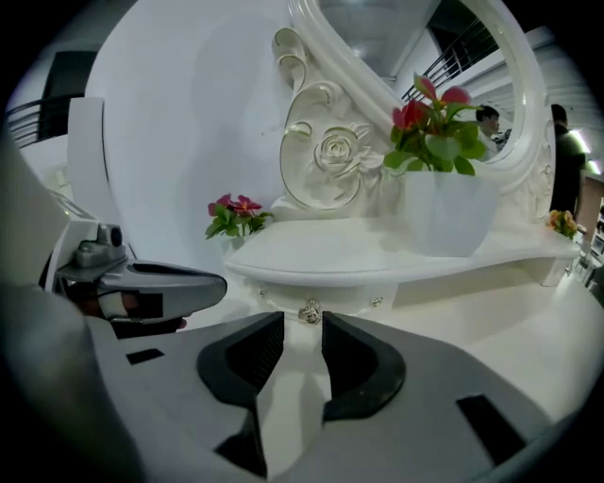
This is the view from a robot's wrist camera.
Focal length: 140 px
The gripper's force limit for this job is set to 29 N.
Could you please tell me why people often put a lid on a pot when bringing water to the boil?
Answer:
A lid traps heat and steam, so the water boils sooner.
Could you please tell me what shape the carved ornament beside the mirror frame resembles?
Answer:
A rose flower
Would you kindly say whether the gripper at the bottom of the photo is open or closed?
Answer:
It is open
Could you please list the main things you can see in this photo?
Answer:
There is a white dressing table with a mirror, carved decoration, potted flowers and parts of a gripper.
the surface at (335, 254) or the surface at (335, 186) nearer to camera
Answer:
surface at (335, 254)
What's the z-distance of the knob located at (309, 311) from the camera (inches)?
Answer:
5.2
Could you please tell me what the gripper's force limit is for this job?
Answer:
The gripper's force limit is 29 N.
